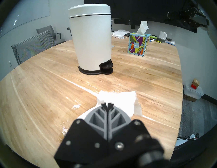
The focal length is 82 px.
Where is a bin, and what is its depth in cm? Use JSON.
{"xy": [91, 38], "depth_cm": 28.5}
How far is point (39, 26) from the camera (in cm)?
166.6
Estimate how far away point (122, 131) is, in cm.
6.2
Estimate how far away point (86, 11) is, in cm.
22.5
